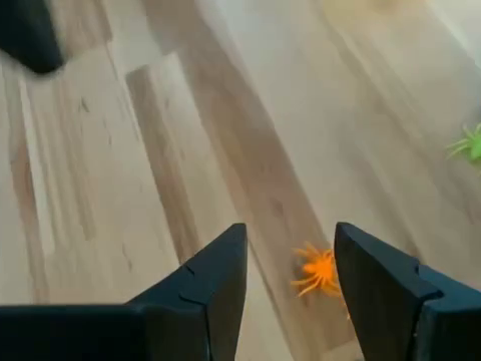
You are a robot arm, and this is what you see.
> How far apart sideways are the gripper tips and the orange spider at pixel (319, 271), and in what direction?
21 millimeters right
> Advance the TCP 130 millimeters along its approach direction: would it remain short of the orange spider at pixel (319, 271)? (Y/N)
N
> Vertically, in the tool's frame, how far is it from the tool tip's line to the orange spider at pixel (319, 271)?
57 millimeters down
